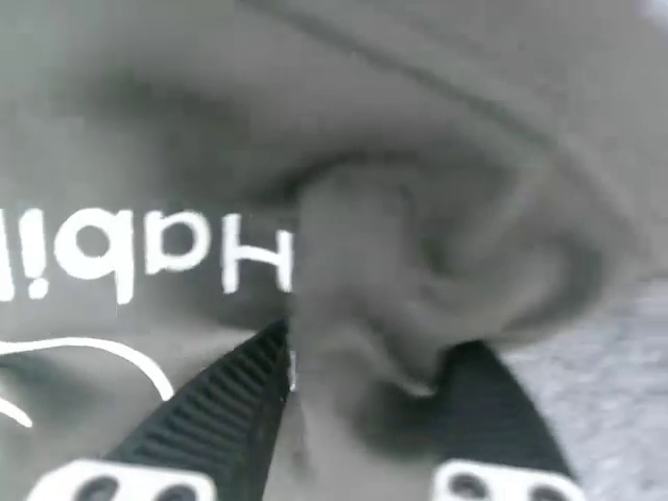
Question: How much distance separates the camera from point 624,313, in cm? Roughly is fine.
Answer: 11 cm.

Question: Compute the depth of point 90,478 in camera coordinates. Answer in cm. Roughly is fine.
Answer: 7 cm.

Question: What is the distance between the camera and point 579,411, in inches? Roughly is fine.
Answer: 5 in.

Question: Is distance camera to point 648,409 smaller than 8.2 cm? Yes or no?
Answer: No.

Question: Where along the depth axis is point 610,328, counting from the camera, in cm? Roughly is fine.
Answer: 11 cm.

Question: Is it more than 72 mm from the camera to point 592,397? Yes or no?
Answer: Yes.

